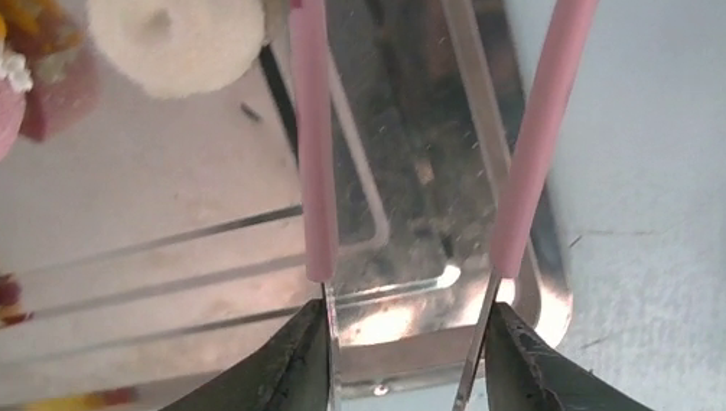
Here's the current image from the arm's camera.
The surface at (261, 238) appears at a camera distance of 265 mm.
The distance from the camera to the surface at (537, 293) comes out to 235 mm.
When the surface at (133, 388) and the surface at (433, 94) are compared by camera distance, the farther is the surface at (133, 388).
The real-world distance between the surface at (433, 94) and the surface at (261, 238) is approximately 95 mm.
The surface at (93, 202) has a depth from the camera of 277 mm.
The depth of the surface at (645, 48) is 203 mm.
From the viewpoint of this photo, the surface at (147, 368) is 307 mm away.
